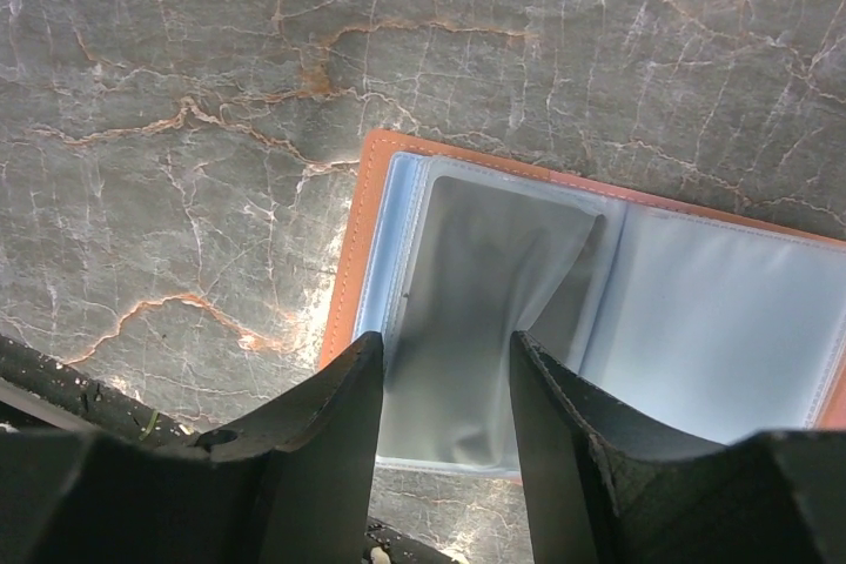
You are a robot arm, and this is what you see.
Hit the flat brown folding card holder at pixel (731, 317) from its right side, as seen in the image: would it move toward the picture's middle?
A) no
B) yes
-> B) yes
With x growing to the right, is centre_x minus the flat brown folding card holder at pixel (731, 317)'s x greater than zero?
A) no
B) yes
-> A) no
